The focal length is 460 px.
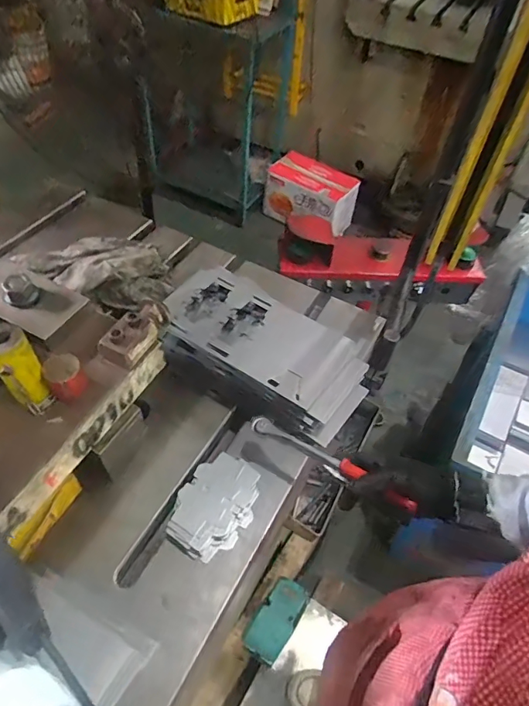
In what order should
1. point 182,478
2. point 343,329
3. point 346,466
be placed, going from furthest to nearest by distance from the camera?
point 343,329
point 182,478
point 346,466

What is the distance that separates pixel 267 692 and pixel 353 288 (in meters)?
1.073

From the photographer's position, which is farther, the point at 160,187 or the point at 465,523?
the point at 160,187

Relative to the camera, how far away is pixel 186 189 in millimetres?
2704

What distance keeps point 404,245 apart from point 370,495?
2.876ft

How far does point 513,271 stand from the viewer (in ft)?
4.770

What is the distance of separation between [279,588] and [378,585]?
43.6cm

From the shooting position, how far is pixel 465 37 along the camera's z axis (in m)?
2.097

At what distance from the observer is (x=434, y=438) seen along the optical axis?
76.47 inches

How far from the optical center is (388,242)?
4.116 feet

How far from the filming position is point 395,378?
1966 millimetres

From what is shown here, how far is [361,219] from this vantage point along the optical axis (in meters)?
2.718

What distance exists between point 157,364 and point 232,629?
942 millimetres

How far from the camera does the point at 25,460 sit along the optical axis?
48.4 centimetres

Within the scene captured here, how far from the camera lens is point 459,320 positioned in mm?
1577

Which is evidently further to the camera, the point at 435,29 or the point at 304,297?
the point at 435,29

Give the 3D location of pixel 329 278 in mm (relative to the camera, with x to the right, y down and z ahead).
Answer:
(181, -209, 1299)

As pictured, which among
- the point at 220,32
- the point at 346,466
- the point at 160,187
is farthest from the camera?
the point at 160,187

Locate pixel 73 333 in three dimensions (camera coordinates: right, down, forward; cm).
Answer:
(-24.5, -2.5, 59.3)

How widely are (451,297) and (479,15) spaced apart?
1349 millimetres

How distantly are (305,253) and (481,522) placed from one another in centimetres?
91.1

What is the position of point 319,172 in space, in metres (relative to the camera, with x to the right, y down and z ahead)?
(0.311, -1.031, 2.643)

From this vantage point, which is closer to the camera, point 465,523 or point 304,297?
point 465,523
